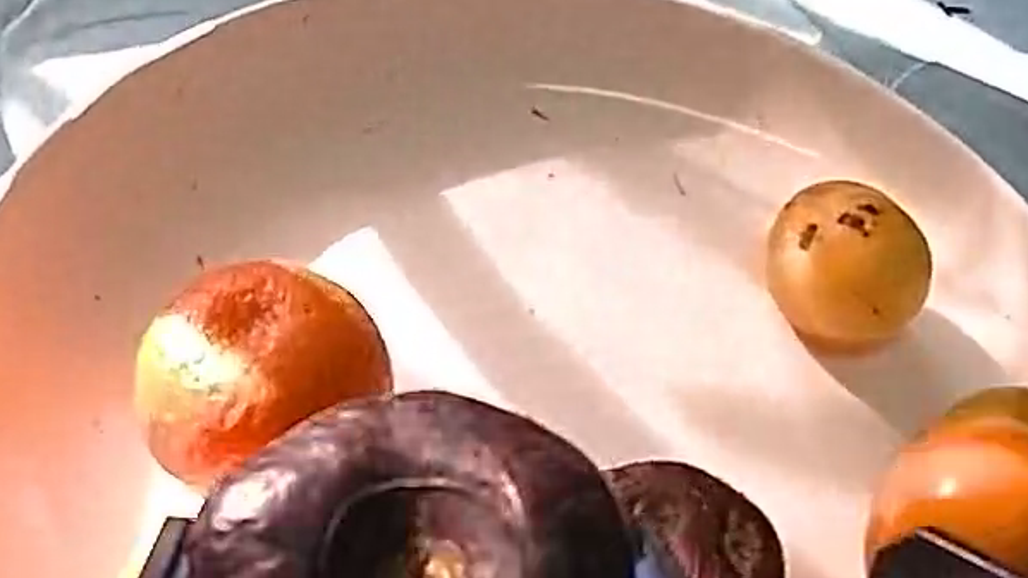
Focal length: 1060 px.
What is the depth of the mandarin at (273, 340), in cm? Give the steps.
Actual size ≈ 4.3 cm
Opposite edges: (136, 416), (354, 296)
Size in the image = √((354 − 136)² + (416 − 296)²) = 249 px
Distance from the camera = focal length × actual size / size in the image = 1060 × 4.3 / 249 = 18.3 cm
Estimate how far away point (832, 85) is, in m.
0.259
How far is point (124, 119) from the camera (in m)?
0.225
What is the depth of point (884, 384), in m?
0.226
